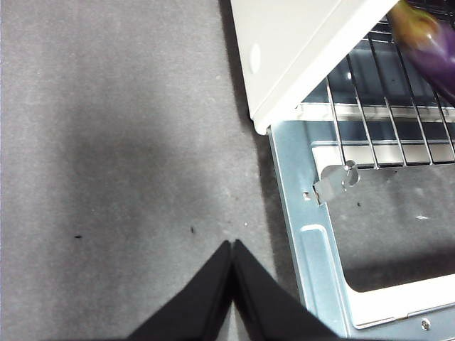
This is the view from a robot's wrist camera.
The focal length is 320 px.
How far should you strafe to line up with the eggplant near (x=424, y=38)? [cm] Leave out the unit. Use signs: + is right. 14.2
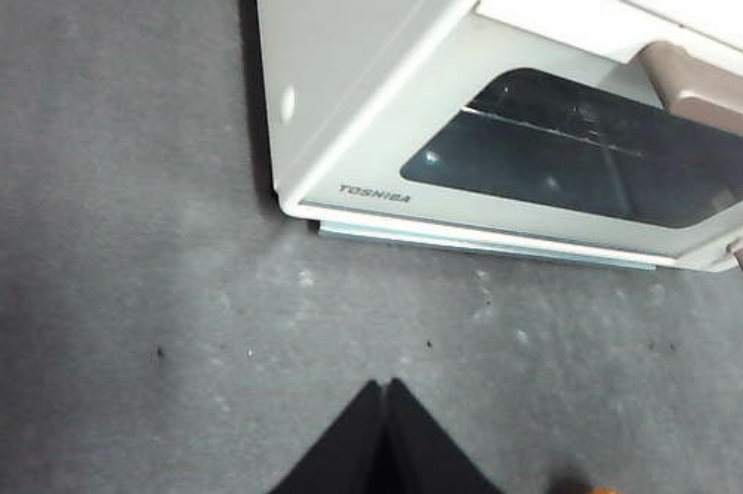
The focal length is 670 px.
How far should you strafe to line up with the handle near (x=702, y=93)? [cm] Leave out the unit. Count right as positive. 11.5
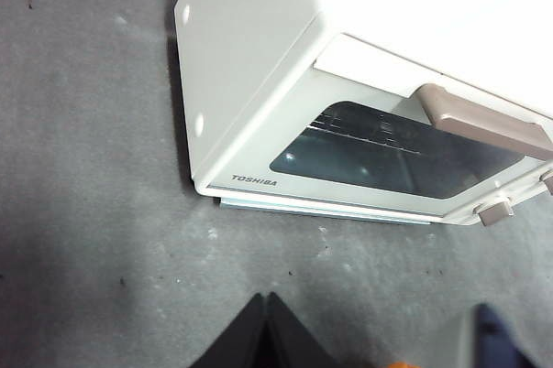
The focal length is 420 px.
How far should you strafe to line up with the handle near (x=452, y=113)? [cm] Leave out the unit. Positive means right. 10.8
